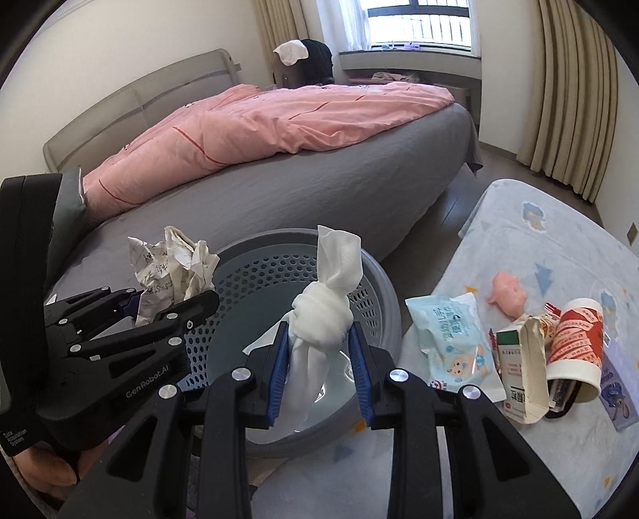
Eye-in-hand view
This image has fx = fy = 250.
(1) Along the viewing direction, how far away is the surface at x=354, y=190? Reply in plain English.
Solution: The distance from the camera to the surface at x=354, y=190 is 43.2 centimeters.
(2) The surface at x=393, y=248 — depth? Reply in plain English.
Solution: The z-distance from the camera to the surface at x=393, y=248 is 62.4 centimeters.
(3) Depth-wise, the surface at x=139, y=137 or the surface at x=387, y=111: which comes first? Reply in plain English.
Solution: Weighing the surface at x=139, y=137 against the surface at x=387, y=111 for camera distance, the nearer is the surface at x=387, y=111.
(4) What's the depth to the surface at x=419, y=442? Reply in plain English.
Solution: Looking through the camera, the surface at x=419, y=442 is about 4.6 centimeters away.
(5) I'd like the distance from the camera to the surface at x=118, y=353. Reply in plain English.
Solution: The scene depth at the surface at x=118, y=353 is 8.2 centimeters.
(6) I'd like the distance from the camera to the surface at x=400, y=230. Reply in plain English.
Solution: Looking through the camera, the surface at x=400, y=230 is about 61.5 centimeters away.
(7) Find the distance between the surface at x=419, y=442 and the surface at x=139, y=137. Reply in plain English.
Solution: As the crow flies, the surface at x=419, y=442 to the surface at x=139, y=137 is 211.5 centimeters.
